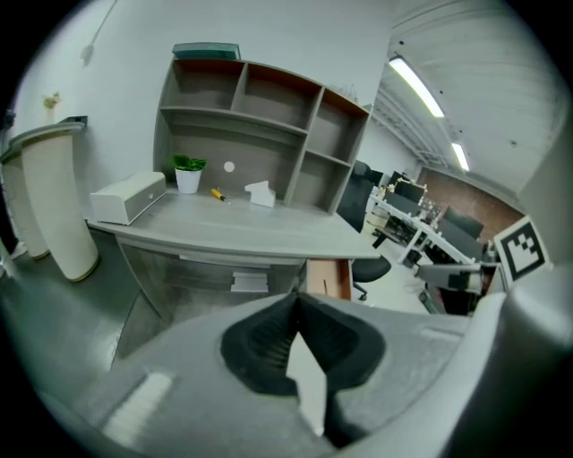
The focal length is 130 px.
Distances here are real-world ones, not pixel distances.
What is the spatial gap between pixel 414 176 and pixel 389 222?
237.3 cm

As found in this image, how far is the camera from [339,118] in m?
0.567

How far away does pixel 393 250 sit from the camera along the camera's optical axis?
7.686 ft

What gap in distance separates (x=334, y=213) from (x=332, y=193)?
0.112m

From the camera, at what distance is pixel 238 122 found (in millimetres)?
478

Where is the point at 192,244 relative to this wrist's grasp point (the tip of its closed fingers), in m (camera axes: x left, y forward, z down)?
(0.240, 0.162, -0.012)

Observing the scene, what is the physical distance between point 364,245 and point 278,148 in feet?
1.927

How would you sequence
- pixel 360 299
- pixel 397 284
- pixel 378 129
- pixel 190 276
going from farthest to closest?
pixel 378 129
pixel 397 284
pixel 360 299
pixel 190 276

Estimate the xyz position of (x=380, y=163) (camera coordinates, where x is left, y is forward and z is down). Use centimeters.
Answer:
(-262.9, 339.9, -190.1)

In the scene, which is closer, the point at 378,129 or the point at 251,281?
the point at 251,281

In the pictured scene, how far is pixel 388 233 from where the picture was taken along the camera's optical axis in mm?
1057

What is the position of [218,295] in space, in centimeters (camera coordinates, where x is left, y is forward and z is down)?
(52.5, 83.5, 49.2)

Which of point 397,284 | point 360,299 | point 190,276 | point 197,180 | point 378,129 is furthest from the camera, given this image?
point 378,129

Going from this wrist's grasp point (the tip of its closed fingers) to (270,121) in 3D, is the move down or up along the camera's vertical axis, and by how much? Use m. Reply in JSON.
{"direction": "up", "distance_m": 0.451}

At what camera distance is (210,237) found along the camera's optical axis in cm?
31.1

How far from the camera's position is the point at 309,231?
19.29 inches

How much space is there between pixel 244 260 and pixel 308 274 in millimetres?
208

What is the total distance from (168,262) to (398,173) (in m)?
5.222

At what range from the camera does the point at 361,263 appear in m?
0.883

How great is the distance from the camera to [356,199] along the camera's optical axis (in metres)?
1.153

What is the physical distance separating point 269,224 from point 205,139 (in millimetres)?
509

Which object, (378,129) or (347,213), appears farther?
(378,129)

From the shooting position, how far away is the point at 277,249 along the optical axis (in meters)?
0.353

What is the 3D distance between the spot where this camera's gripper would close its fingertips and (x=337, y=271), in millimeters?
481

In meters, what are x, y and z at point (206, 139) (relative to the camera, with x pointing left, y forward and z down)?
(0.395, 0.494, -0.404)

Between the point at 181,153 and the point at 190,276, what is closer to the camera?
the point at 181,153

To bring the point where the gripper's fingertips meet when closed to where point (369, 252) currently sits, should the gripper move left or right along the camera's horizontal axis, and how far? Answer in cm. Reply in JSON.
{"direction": "right", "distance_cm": 28.0}
